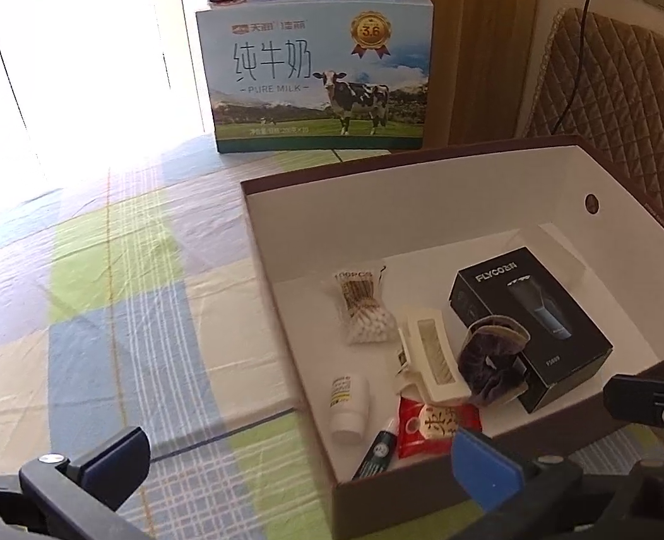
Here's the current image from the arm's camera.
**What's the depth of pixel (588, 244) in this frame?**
17.8 in.

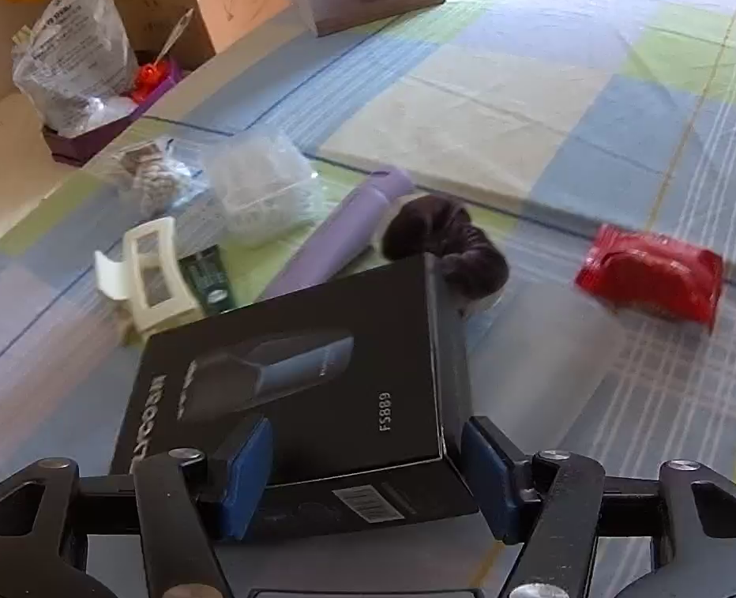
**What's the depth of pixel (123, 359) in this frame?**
11.6 in.

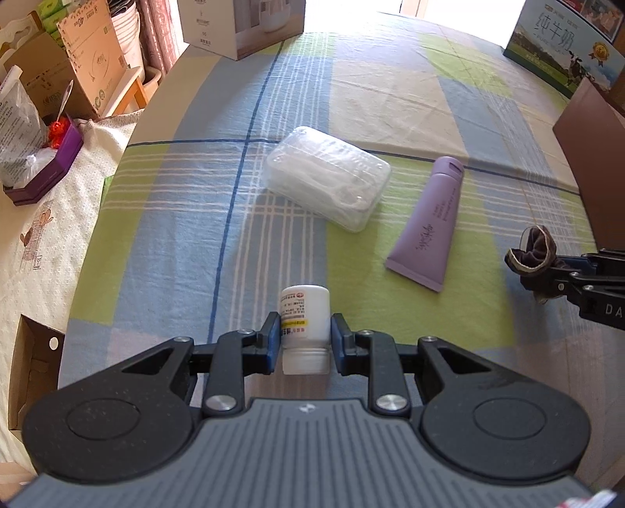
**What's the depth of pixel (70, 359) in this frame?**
5.9 in.

